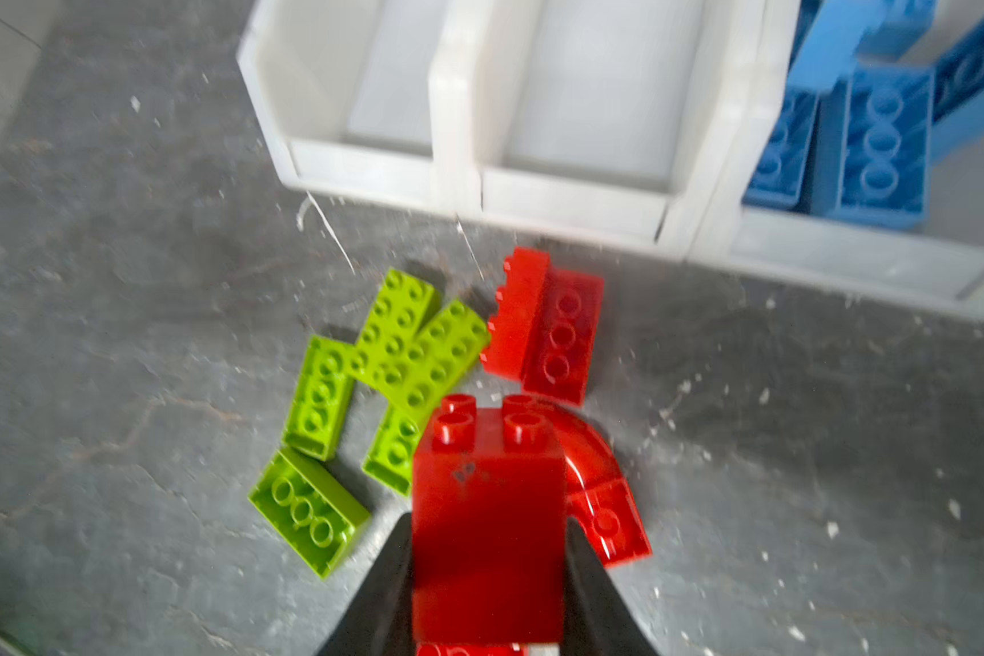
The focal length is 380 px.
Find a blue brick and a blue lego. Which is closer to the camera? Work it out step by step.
Blue brick: at (780, 172), depth ≈ 18.6 cm
Blue lego: at (867, 186), depth ≈ 16.1 cm
Compare the depths: 16.1 < 18.6
Answer: blue lego
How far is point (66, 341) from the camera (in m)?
0.301
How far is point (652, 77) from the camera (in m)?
0.231
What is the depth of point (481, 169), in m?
0.196
